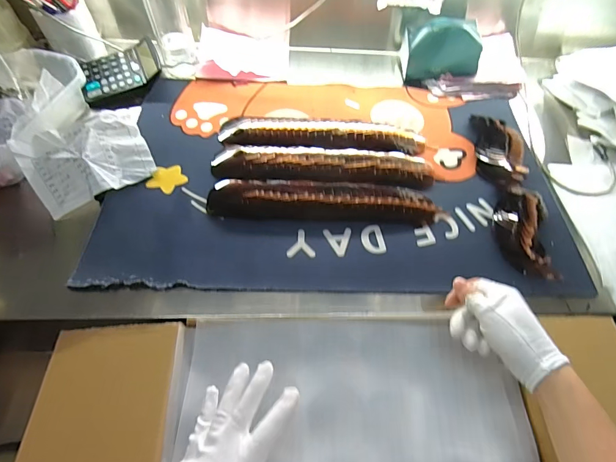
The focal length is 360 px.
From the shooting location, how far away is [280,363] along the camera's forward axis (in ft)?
1.412

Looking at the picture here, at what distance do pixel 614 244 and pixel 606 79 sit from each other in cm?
34.3

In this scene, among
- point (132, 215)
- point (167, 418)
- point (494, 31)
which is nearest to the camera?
point (167, 418)

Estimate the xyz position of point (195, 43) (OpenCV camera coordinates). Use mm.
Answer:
(-215, -360, 711)

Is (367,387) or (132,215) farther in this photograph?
(132,215)

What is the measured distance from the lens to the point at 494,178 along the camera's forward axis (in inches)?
23.05

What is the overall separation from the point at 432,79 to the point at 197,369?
2.148 ft

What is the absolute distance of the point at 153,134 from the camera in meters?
0.623

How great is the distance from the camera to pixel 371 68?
2.574 ft

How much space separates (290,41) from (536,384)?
75.3cm

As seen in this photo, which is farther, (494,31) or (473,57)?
(494,31)

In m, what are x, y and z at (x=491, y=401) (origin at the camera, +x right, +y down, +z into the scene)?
(0.221, 0.204, 0.423)

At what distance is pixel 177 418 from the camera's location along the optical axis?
402 mm

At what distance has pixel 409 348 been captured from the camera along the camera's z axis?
17.49 inches

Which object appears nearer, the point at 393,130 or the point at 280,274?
the point at 280,274

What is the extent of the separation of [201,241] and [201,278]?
55 mm

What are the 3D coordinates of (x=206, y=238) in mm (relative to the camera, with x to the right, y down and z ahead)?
(-139, 11, 507)

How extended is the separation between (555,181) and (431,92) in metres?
0.280

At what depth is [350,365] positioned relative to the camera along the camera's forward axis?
0.435 meters

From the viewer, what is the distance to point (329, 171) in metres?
0.567

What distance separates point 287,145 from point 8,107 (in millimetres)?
413

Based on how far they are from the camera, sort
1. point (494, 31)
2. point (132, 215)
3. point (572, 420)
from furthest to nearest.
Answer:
point (494, 31) > point (132, 215) > point (572, 420)

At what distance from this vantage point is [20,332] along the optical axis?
0.680 meters
